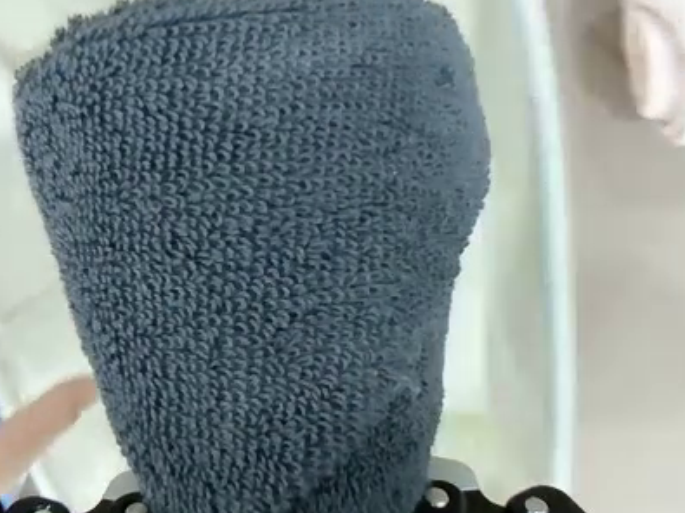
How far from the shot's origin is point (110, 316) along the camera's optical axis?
0.281 feet

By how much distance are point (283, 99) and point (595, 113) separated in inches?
9.33

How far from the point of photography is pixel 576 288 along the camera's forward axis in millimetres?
307

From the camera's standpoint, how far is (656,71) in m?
0.21

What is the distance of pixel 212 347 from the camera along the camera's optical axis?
0.09m

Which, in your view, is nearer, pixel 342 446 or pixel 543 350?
pixel 342 446

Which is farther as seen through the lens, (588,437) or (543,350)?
(588,437)

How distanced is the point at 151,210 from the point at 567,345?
0.464 ft

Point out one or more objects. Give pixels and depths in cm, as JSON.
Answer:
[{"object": "grey towel", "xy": [257, 264], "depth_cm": 8.3}]

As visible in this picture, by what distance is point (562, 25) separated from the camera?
0.26m

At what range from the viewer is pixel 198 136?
7.7cm

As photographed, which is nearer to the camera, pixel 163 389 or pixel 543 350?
pixel 163 389

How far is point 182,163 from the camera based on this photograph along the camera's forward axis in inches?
3.05

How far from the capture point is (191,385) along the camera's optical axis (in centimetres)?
8.8

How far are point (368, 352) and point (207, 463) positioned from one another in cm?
3.0

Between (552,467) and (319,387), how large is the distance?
0.476 ft

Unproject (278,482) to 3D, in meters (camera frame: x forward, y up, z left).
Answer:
(0.092, -0.035, 0.009)

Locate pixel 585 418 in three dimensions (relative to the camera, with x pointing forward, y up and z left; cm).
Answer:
(33.4, -9.2, -14.0)
